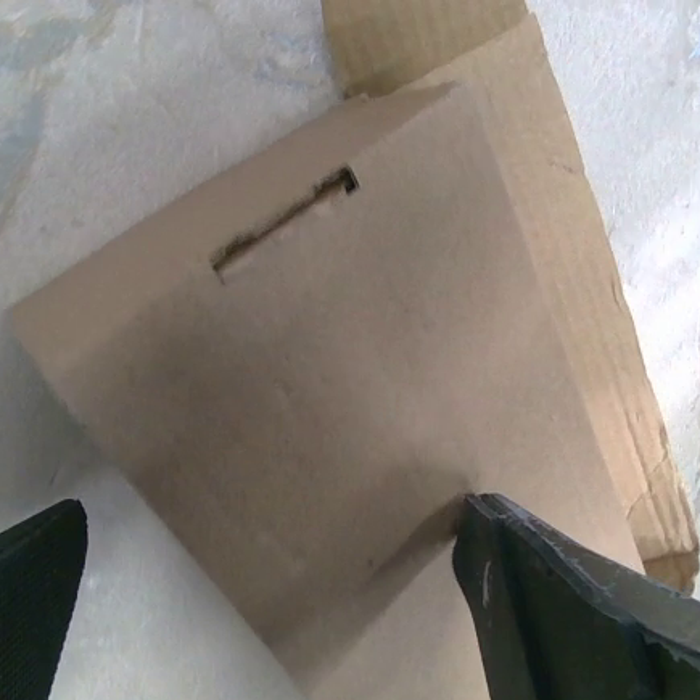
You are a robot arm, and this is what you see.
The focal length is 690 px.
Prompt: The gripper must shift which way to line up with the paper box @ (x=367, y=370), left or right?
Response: right

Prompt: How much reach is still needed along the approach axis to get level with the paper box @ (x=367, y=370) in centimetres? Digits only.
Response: 0.8

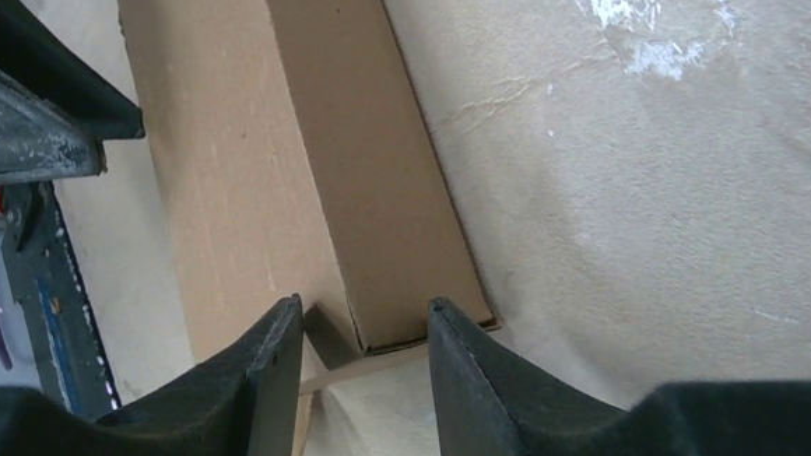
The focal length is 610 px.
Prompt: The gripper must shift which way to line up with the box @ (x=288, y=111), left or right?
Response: left

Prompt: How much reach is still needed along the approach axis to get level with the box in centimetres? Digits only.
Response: 4.2

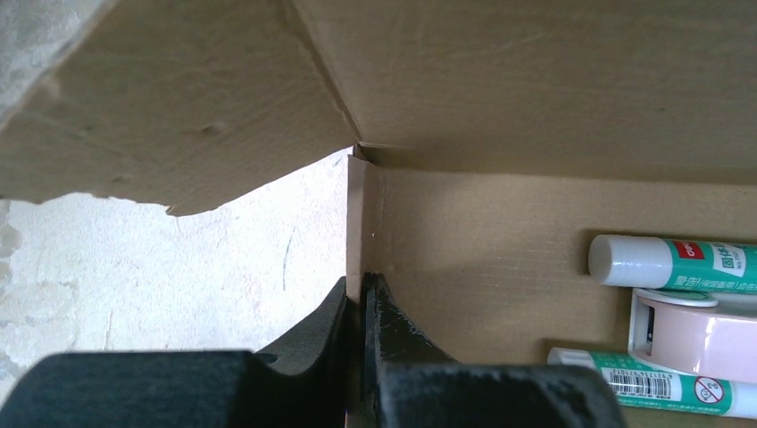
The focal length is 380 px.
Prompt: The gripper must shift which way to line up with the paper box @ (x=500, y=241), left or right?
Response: right

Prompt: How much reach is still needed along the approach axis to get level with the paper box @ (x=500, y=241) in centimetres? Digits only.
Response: 2.2

